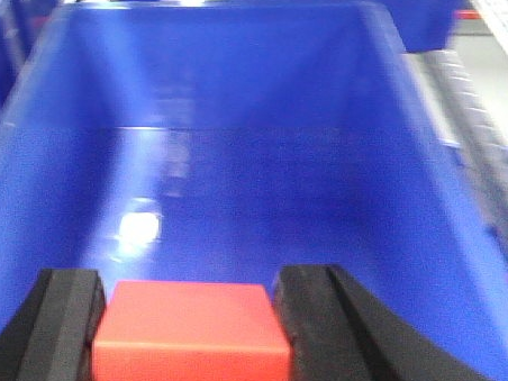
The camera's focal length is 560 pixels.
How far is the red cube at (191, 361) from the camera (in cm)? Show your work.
Physical size ≈ 3.1 cm
Edge pixels: (92, 361), (289, 361)
Size in pixels = 289 − 92 = 197 px
Depth = focal length × physical size ÷ size in pixels = 560 × 3.1 ÷ 197 = 8.8 cm
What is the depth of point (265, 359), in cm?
8.9
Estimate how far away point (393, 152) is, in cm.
50.0
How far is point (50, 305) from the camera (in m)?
0.095
